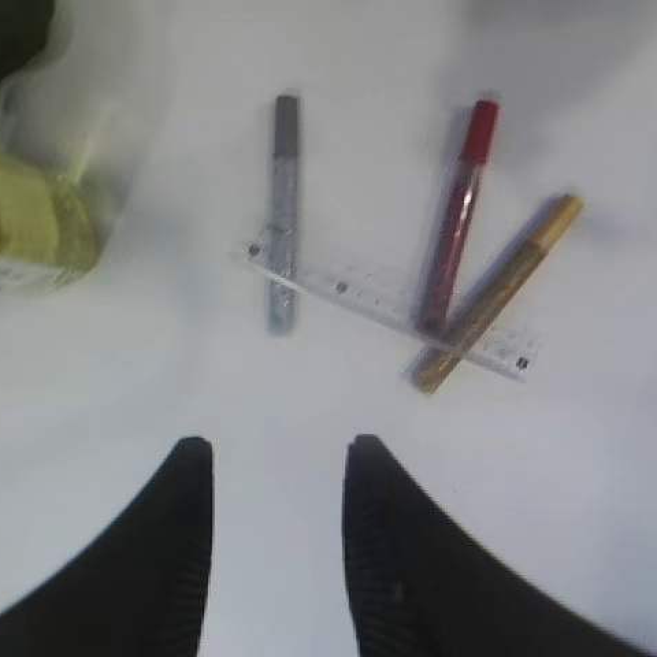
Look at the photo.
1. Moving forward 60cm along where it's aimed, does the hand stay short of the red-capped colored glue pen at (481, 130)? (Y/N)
N
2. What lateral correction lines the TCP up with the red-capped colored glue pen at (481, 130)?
10.9cm to the right.
